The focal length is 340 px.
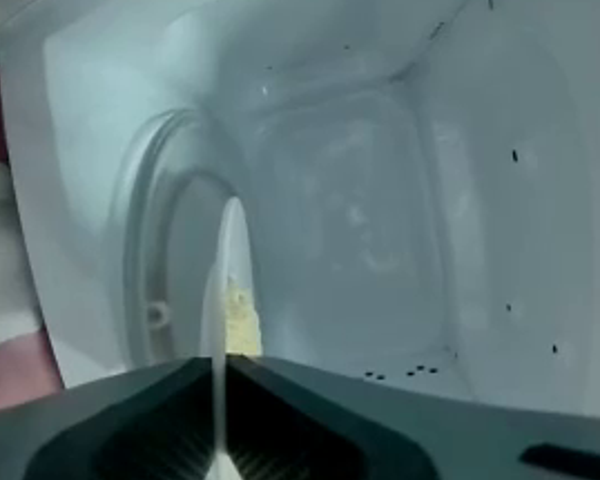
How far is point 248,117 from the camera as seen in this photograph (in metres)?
0.30

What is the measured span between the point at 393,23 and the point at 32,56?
0.20 m

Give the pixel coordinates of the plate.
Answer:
[233,260]

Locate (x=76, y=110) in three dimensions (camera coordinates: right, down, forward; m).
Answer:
(-0.081, -0.047, 0.100)

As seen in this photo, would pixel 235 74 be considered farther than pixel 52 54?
Yes

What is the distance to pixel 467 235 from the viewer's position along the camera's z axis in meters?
0.28

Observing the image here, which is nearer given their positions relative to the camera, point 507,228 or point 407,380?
point 507,228

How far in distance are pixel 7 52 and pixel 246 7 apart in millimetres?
116

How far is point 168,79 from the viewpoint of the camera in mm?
168

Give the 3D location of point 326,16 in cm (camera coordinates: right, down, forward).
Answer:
(2.2, -13.3, 18.2)

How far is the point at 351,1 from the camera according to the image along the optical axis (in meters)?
0.16

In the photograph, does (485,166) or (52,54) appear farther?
(485,166)

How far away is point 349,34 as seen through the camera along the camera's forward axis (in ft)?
0.71

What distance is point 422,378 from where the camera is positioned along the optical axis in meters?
0.32

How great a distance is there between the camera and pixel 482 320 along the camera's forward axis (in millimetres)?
280

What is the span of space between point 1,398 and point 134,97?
14.7 cm

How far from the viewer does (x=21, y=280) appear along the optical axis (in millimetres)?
110

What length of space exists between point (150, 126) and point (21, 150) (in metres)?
0.07
